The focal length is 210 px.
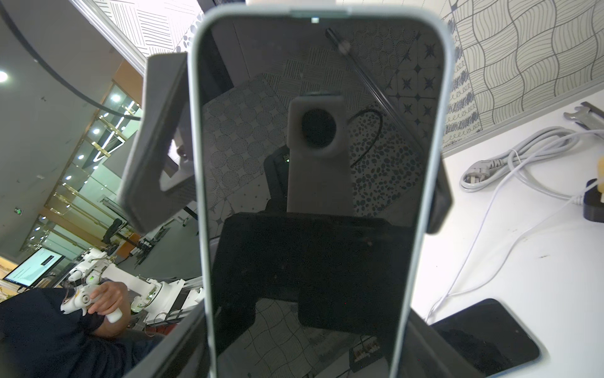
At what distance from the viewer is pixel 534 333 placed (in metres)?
0.265

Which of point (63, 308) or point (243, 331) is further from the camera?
point (63, 308)

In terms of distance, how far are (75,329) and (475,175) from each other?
4.019 feet

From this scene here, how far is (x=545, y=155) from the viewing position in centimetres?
37.5

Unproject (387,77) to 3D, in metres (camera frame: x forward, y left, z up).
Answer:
(0.059, -0.025, 0.028)

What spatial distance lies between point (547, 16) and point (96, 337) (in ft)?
4.955

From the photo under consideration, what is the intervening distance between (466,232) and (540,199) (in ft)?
0.384

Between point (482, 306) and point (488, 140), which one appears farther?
point (488, 140)

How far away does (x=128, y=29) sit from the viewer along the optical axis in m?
0.569

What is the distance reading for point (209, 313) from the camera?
0.077 meters

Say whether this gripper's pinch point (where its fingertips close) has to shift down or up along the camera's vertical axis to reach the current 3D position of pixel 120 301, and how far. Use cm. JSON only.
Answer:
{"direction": "down", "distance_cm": 31.8}

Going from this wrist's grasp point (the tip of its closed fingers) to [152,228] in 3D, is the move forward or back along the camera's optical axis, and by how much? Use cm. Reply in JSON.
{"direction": "back", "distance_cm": 2.2}

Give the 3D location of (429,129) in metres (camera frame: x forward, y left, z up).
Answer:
(0.062, -0.038, 0.015)

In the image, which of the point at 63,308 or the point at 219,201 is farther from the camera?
the point at 63,308

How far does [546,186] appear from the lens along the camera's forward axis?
35.6 centimetres

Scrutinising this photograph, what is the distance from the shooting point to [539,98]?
1.666 feet

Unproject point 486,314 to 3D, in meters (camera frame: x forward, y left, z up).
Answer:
(0.297, -0.264, -0.171)

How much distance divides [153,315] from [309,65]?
3.690 feet

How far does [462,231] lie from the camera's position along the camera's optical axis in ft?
1.289

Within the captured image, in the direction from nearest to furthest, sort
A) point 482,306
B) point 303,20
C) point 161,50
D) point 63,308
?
point 303,20 < point 482,306 < point 161,50 < point 63,308

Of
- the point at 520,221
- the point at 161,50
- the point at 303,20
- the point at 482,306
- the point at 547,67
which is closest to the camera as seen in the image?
the point at 303,20

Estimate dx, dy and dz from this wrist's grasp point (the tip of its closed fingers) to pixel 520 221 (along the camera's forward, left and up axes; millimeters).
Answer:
(253, -366, -7)

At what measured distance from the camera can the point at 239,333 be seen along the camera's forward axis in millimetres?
78

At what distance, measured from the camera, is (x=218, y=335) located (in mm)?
78

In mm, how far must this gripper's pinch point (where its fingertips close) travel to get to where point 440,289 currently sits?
372

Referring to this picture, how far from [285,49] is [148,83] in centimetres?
6.7
